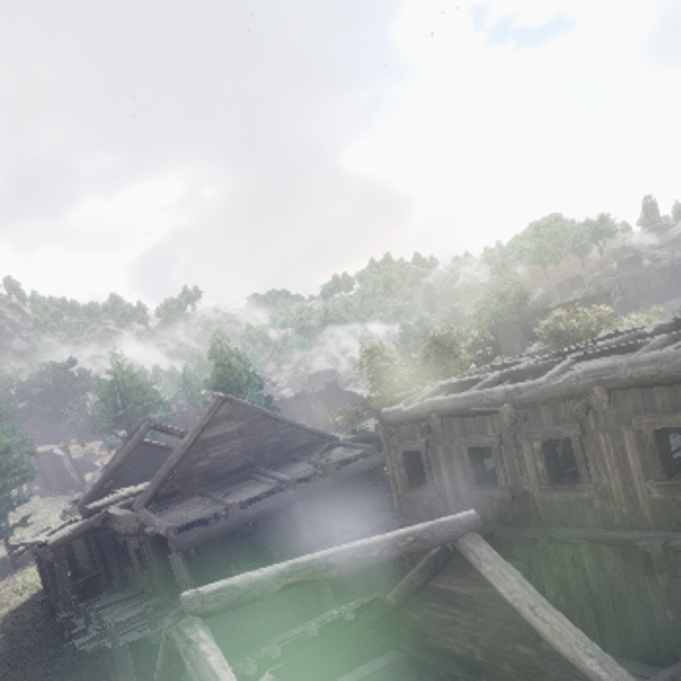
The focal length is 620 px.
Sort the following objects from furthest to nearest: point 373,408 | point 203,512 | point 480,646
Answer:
point 373,408 → point 203,512 → point 480,646

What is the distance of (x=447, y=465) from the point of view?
14052 millimetres

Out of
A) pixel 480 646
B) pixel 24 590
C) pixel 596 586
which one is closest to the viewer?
pixel 480 646

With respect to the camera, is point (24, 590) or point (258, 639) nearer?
point (258, 639)

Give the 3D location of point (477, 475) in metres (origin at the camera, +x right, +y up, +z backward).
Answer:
(3.05, -3.07, -13.38)

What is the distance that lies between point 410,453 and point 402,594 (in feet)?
14.6

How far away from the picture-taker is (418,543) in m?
9.75

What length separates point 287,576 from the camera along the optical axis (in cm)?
879

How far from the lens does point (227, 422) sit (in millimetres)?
23611

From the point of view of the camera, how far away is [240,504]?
20753mm

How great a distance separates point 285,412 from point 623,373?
59530 mm

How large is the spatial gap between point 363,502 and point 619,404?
17.1 meters

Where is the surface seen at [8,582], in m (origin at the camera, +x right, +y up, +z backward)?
(-17.52, -13.05, -32.50)

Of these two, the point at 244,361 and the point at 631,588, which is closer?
the point at 631,588

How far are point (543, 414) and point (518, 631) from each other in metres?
4.12

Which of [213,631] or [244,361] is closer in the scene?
[213,631]

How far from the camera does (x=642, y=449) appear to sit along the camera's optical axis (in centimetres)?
988

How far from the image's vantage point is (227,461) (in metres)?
23.3

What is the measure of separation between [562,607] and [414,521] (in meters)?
4.46

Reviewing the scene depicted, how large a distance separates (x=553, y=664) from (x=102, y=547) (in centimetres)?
2232

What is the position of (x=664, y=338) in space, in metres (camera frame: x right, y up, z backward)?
(6.10, -0.05, -11.51)

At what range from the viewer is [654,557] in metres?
9.90

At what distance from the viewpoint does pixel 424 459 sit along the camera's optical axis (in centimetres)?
1463
